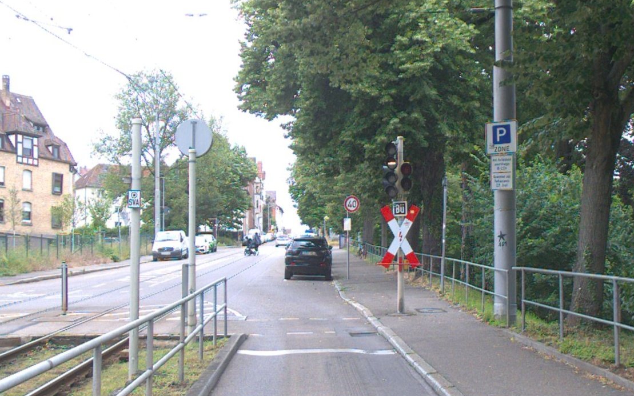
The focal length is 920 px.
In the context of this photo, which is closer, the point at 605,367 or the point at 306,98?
the point at 605,367

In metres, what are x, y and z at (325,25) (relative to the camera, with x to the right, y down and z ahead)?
(0.13, -2.46, 13.92)

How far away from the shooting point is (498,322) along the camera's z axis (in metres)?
16.5

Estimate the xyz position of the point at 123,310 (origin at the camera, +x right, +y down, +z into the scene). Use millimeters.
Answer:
(-4593, 2542, 21943)

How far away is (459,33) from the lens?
2400cm

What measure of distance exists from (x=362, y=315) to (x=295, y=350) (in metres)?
6.71

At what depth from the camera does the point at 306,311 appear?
20.9 m

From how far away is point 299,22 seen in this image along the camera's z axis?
14200mm

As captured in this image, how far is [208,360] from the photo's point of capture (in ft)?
37.8

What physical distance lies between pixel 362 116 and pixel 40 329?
10.9 meters

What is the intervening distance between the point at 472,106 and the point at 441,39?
2576 millimetres

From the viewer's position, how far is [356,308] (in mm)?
21969

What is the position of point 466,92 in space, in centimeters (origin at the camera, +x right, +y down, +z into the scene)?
(501, -337, 3111)

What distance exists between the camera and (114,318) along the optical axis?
65.7ft

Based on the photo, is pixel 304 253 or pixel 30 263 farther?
pixel 30 263

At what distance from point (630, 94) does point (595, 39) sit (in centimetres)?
221

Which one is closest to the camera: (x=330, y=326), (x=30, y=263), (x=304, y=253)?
(x=330, y=326)

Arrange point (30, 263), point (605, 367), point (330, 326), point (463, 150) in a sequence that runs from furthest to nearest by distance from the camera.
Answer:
point (30, 263) → point (463, 150) → point (330, 326) → point (605, 367)

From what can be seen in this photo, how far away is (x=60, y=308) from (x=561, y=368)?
49.7ft

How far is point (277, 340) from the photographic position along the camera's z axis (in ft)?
50.7

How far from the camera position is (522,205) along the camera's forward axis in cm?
2272

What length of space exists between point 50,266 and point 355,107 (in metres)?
21.4

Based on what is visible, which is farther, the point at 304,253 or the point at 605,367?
the point at 304,253
